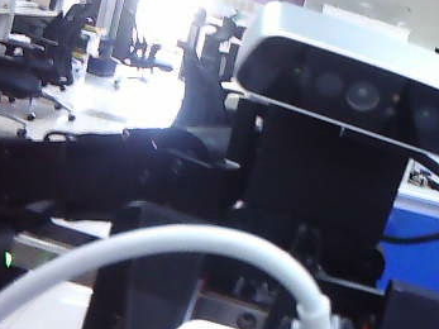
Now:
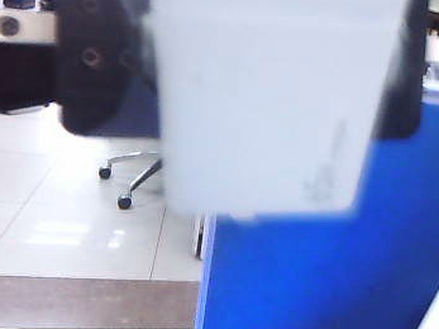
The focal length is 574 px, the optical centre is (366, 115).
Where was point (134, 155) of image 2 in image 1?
hidden
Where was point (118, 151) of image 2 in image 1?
hidden
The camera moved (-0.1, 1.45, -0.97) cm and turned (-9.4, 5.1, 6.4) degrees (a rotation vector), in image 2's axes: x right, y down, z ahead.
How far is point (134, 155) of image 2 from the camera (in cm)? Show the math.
Same point in image 1: hidden, so can't triangulate
Depth ~ 337.0 cm
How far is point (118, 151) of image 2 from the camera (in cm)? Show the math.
Same point in image 1: hidden, so can't triangulate
Depth ~ 337.2 cm
